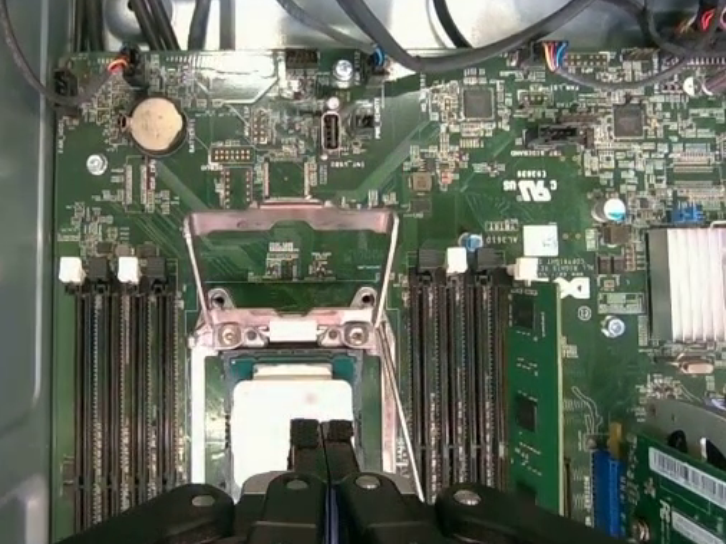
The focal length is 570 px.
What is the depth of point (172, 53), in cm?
21.9
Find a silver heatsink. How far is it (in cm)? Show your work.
Position in the image: (699, 264)
Edge pixels: (700, 228), (700, 342)
Apparent size = 342 − 228 = 114 px
Actual size ≈ 4.1 cm
Distance from the camera = focal length × actual size / apparent size = 570 × 4.1 / 114 = 20.5 cm
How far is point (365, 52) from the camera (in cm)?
21.8
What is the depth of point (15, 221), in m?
0.191
